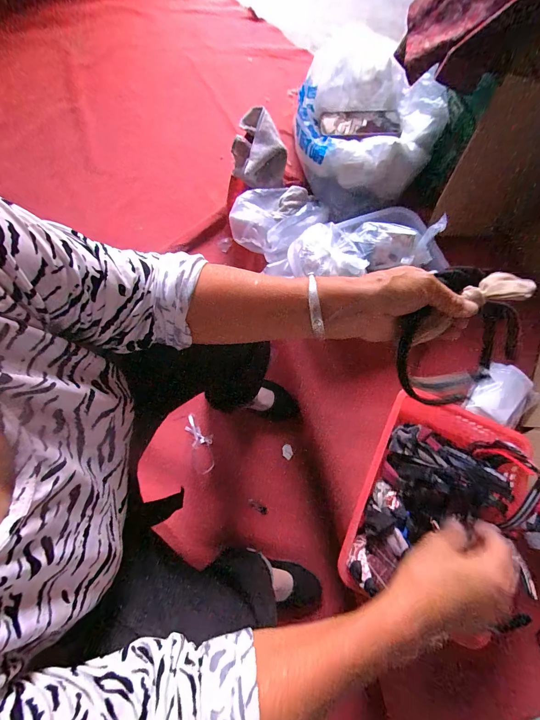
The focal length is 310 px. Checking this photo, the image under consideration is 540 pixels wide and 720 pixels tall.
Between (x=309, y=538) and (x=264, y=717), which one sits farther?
(x=309, y=538)

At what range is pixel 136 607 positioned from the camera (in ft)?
1.051

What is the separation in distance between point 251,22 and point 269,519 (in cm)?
173.0

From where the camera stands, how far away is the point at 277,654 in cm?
24.8

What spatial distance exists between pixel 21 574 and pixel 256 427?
22.96 inches

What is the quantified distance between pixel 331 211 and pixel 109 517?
2.218 feet

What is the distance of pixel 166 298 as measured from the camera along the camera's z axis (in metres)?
0.289

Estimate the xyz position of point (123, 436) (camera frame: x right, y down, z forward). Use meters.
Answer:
(-0.147, 0.076, 0.312)

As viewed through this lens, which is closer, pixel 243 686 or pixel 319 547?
pixel 243 686

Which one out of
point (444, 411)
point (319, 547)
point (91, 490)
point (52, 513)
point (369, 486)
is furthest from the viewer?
point (319, 547)

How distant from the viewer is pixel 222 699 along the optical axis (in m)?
0.222

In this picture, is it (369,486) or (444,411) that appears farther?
(444,411)

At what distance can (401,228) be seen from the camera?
0.566 m

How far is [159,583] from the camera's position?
0.346 m

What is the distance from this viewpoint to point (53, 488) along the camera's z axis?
8.64 inches

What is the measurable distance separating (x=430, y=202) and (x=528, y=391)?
42.9cm

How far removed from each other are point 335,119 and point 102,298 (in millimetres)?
726

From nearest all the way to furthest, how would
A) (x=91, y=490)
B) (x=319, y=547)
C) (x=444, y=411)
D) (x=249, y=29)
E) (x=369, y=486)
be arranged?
1. (x=91, y=490)
2. (x=369, y=486)
3. (x=444, y=411)
4. (x=319, y=547)
5. (x=249, y=29)

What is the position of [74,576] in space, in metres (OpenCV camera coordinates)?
(-0.152, 0.168, 0.242)

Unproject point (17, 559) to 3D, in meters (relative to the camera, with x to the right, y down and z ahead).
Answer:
(-0.157, 0.124, 0.194)

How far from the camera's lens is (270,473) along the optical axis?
750mm

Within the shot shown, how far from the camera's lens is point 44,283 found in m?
0.217

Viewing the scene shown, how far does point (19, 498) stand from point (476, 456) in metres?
0.635
